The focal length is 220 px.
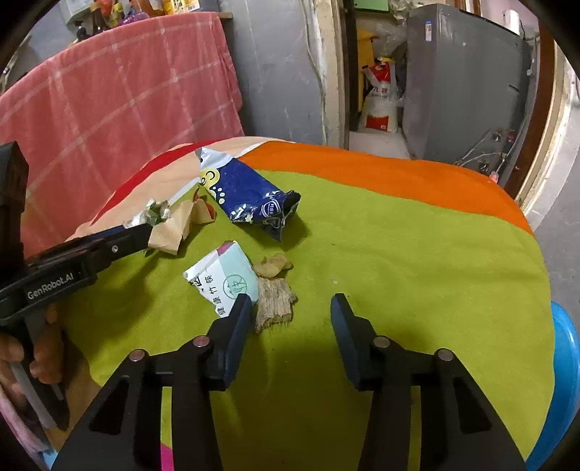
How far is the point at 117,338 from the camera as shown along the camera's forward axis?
0.11 meters

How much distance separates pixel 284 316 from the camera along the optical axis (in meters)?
0.11

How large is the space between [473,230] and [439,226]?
0.099ft

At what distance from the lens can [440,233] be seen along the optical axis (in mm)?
128

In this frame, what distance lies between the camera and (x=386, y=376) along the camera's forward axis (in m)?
0.06

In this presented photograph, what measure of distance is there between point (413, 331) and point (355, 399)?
4.5cm

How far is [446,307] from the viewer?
95 mm

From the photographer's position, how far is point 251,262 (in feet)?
0.45

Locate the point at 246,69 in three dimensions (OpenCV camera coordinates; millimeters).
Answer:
(-109, -454, 450)

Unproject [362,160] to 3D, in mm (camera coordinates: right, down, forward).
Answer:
(70, -77, 192)

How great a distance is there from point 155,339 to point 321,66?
590mm

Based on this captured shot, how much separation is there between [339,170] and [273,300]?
4.98 inches

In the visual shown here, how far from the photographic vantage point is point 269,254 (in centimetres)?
14.2

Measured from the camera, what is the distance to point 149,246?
145 millimetres

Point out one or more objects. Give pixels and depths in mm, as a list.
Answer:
- torn white packet [225, 275]: 124 mm
- counter [398, 253]: 126 mm
- brown scrap [274, 302]: 119 mm

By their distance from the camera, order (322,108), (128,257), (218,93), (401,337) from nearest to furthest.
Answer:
1. (401,337)
2. (128,257)
3. (218,93)
4. (322,108)

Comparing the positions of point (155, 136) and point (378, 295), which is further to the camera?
point (155, 136)

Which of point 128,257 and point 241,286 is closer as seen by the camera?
point 241,286
